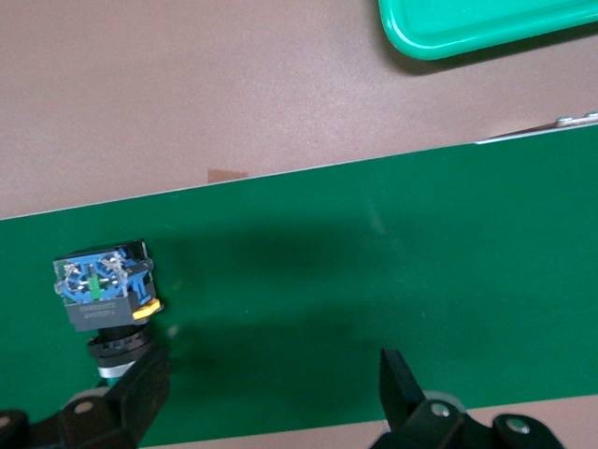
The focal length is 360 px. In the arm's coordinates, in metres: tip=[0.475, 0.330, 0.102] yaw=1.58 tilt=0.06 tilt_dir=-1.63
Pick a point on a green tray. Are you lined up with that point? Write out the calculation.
Green tray: pixel (426, 28)
Spot straight below the gripper: (285, 326)
Gap right in the picture ≈ 0.092 m
Gap up in the picture ≈ 0.181 m
Picture right, in the arm's axes = (cos(yaw), sin(yaw)) = (cos(1.58), sin(1.58)) = (-0.009, 1.000)
Picture up, in the arm's axes = (-sin(yaw), cos(yaw)) = (-1.000, -0.009)
Move = gap right * picture right + gap up * picture up = 0.092 * (-0.009, 1.000) + 0.181 * (-1.000, -0.009) = (-0.182, 0.090) m
New position = tip + move = (0.475, 0.330) + (-0.182, 0.090) = (0.293, 0.420) m
Length of the move = sqrt((-0.182)^2 + 0.090^2) = 0.203 m
Lined up (within 0.02 m)? 0.203 >= 0.02, so no
